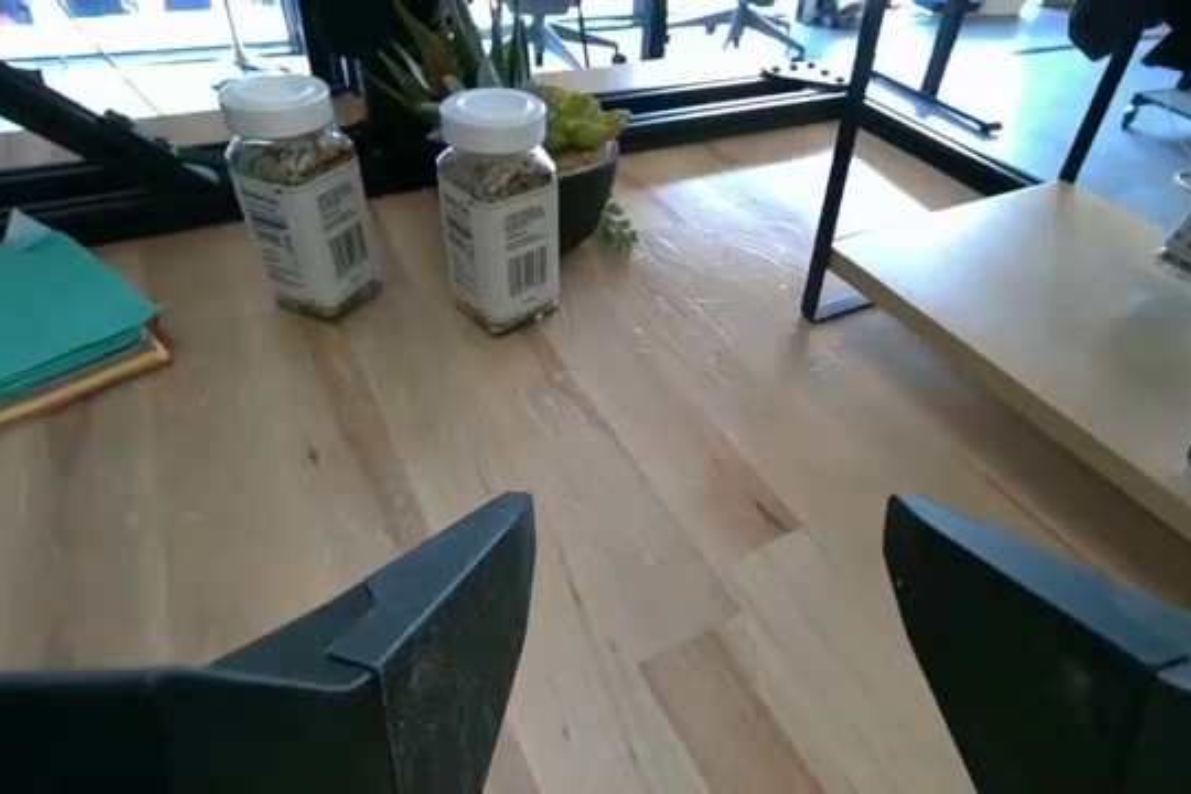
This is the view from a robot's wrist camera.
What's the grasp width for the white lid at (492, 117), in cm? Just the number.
4.2
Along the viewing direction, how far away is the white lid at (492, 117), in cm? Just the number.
29.6
